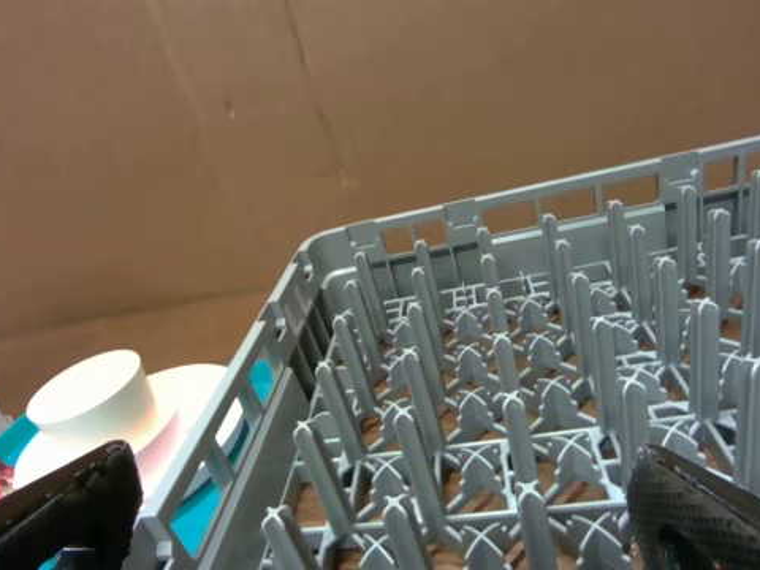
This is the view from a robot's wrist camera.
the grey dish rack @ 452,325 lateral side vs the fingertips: right
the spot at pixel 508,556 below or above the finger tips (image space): below
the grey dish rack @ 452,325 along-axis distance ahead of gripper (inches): 12.7
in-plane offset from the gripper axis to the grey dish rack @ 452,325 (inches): 2.3 right, then 5.9 down
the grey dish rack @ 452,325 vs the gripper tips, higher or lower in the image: higher
